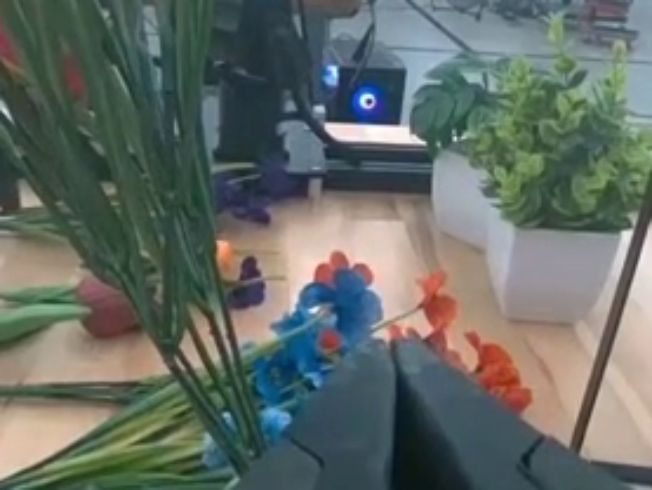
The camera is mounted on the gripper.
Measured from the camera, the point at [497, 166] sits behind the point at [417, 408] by 37.9 cm.
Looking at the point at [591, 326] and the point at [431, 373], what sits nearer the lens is the point at [431, 373].
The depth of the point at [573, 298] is 47.0 cm.
